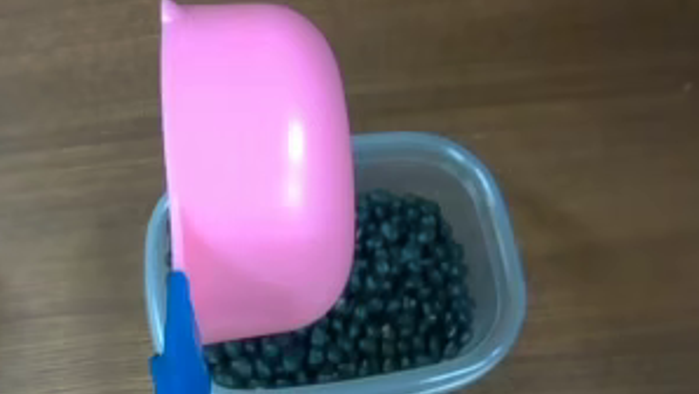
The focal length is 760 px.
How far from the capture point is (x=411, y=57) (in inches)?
18.27

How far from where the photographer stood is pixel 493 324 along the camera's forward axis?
0.339m

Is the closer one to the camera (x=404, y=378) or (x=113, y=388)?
(x=404, y=378)

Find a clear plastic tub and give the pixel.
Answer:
(500, 289)

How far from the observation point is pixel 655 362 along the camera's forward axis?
408mm

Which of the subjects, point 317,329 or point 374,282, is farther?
point 374,282

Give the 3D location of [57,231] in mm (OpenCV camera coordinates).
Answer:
(-163, 18, 404)

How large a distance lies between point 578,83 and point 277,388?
257 mm

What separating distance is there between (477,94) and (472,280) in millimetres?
131

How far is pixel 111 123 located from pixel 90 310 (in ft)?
0.370

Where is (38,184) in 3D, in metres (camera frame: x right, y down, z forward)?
(-0.177, -0.008, 0.414)

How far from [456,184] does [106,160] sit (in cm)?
19.5

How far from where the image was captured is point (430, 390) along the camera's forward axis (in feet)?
1.063

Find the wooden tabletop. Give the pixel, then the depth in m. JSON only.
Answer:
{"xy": [683, 19], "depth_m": 0.488}

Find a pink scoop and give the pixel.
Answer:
[261,139]

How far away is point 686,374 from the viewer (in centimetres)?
40.7

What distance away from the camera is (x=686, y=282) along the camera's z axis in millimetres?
425

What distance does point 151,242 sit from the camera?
1.081 feet

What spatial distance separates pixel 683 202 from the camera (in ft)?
1.453

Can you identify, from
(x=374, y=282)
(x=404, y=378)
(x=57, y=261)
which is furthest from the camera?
(x=57, y=261)
